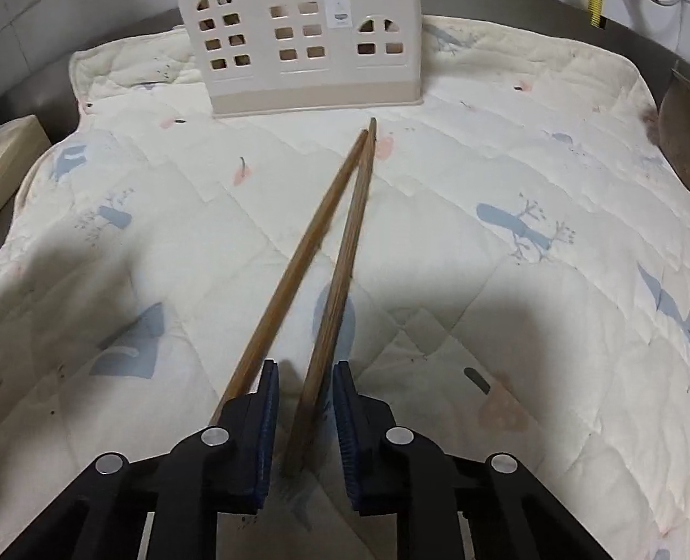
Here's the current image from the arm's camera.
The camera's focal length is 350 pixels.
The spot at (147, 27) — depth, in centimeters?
About 26.9 centimeters.

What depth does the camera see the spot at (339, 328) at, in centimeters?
About 14.0 centimeters.

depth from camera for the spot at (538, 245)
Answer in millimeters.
About 163 millimeters.

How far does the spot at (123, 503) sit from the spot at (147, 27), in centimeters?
About 43.6 centimeters.

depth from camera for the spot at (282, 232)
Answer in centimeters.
About 17.8 centimeters.

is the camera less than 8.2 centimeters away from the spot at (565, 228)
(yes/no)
No.

